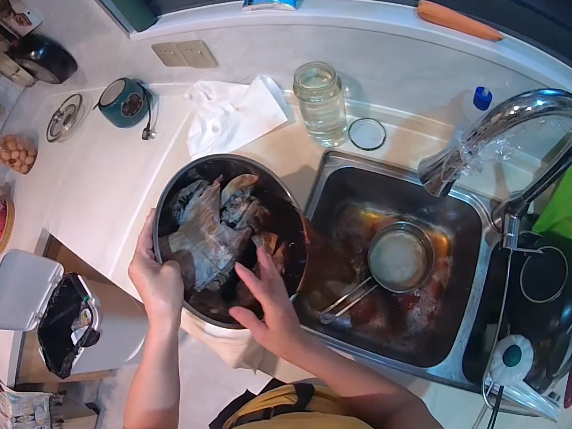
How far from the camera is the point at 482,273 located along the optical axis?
49.7 cm

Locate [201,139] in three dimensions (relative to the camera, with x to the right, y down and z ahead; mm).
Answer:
(-214, -194, 705)

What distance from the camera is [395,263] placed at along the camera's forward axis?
760 mm

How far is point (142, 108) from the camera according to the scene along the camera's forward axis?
2.610 ft

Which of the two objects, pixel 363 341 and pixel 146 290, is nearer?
pixel 146 290

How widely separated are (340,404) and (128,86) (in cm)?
96.1

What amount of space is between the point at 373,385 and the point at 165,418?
0.304 metres

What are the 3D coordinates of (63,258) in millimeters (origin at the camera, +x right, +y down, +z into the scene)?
(-886, 178, 899)

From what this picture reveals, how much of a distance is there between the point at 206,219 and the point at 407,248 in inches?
23.85

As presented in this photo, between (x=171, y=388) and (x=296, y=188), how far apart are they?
0.442 metres

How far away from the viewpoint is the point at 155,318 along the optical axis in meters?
0.287

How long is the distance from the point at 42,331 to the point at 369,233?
127.1 centimetres

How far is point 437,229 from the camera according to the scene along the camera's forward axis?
72.2 cm

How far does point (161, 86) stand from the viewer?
2.624ft

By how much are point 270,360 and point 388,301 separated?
355mm

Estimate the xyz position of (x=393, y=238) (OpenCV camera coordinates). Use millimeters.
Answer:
(308, 66, 779)

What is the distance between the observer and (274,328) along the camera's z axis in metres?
0.350

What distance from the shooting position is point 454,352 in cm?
46.6

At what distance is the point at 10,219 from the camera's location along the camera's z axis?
893 mm
